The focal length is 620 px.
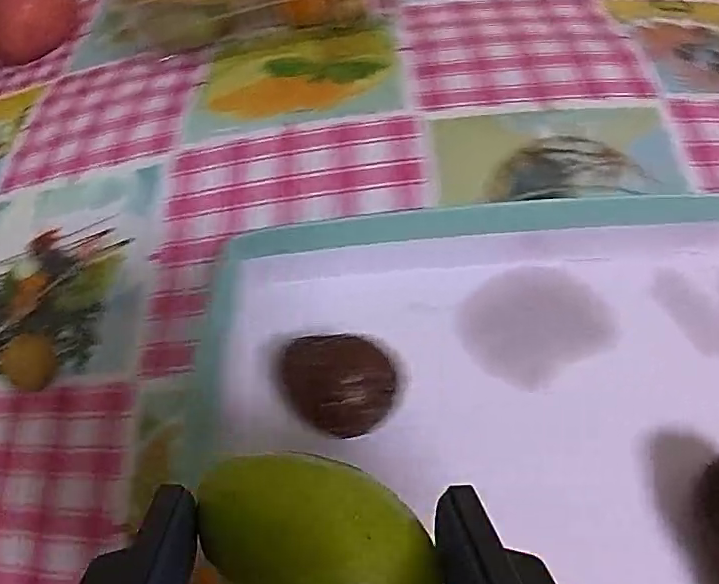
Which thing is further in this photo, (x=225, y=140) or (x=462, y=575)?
(x=225, y=140)

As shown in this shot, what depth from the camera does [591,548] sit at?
0.570ft

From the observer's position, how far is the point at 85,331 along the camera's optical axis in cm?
25.8

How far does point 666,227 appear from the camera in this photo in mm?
220

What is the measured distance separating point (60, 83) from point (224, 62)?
0.136 m

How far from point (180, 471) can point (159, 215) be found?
0.145 meters

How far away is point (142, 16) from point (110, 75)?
0.062m

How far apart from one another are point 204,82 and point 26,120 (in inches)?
5.37

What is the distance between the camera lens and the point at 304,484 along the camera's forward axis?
10.4 cm

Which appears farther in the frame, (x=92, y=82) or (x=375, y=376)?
(x=92, y=82)

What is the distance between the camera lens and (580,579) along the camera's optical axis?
0.555 ft

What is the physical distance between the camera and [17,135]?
0.353 metres

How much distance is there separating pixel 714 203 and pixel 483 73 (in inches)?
5.41

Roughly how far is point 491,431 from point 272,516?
119 millimetres

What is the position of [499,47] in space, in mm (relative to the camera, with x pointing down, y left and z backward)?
(-134, -78, -312)

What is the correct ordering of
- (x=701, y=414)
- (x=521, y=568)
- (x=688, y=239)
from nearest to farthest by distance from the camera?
(x=521, y=568)
(x=701, y=414)
(x=688, y=239)

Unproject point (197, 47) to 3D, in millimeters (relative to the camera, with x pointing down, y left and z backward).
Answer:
(-155, 99, -355)

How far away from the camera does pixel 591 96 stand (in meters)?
0.277

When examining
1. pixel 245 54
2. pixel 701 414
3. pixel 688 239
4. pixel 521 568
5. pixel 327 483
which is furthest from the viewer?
pixel 245 54

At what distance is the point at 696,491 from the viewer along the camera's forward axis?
17.7 cm

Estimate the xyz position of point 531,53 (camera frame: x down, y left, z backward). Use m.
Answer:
(-0.128, -0.093, -0.303)

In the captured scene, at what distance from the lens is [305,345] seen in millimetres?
206

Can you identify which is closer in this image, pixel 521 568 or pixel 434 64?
pixel 521 568
